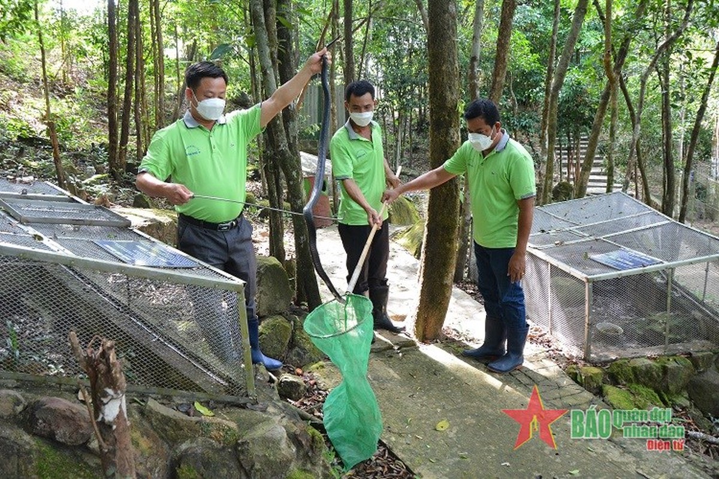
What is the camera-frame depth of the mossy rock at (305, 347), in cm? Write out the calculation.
Edge pixels: (292, 315), (320, 360)
True size parallel to the image plane ≈ 37.7 cm
Size in pixels = √((320 - 292)² + (360 - 315)²) = 53 px
Focal length ≈ 620 px
Depth = focal length × true size / size in pixels = 620 × 37.7 / 53 = 441.0 cm
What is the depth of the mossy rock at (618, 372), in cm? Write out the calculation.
Edge pixels: (616, 360), (624, 385)
True size parallel to the image plane ≈ 20.0 cm
Size in pixels = √((624 - 616)² + (385 - 360)²) = 26 px
Depth = focal length × true size / size in pixels = 620 × 20.0 / 26 = 476.9 cm
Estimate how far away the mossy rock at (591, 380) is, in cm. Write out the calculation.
Edge pixels: (594, 366), (594, 393)
True size parallel to the image plane ≈ 20.2 cm
Size in pixels = 393 - 366 = 27 px
Depth = focal length × true size / size in pixels = 620 × 20.2 / 27 = 463.9 cm
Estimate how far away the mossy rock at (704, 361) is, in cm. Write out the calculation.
Edge pixels: (686, 358), (718, 356)
True size parallel to the image plane ≈ 26.3 cm
Size in pixels = √((718 - 686)² + (358 - 356)²) = 32 px
Depth = focal length × true size / size in pixels = 620 × 26.3 / 32 = 509.6 cm
